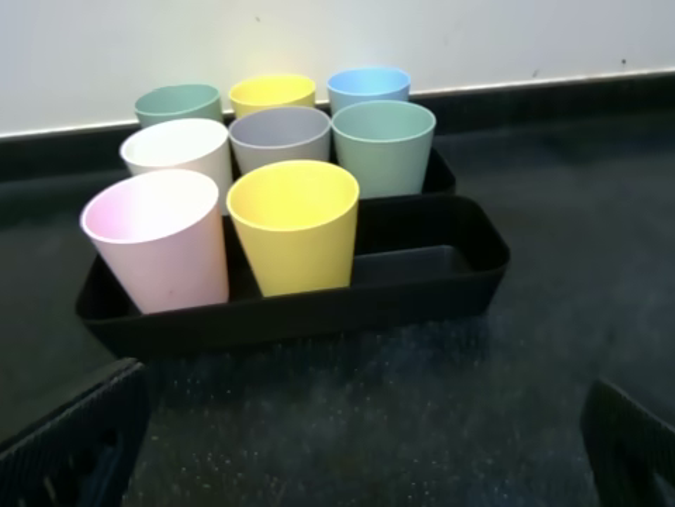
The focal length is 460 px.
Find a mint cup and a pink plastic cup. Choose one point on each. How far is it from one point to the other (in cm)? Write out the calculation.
Mint cup: at (384, 128), depth: about 35.9 cm
Pink plastic cup: at (149, 223), depth: about 28.4 cm
Gap in the image plane: about 17.3 cm
Depth gap = 35.9 - 28.4 = 7.5 cm
Total distance = sqrt(gap in the image plane^2 + depth gap^2) = sqrt(17.3^2 + 7.5^2) = 18.9 cm
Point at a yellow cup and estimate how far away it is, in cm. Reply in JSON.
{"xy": [293, 197], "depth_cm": 29.2}
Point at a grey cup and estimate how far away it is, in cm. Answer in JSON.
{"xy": [281, 134], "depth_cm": 36.6}
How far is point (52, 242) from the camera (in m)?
0.384
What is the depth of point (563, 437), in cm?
23.1
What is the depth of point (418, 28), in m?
0.445
